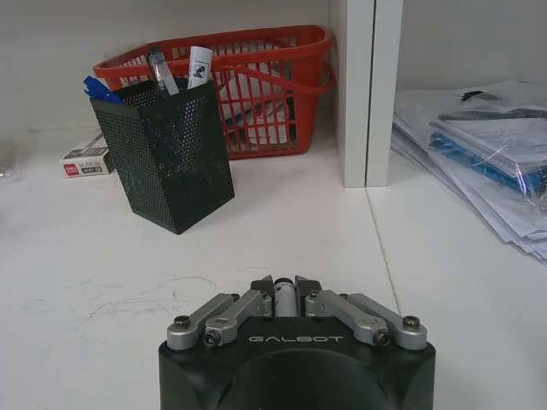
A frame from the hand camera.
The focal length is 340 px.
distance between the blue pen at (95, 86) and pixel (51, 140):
34 centimetres
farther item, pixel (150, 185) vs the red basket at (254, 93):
the red basket at (254, 93)
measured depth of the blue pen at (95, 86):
26 centimetres
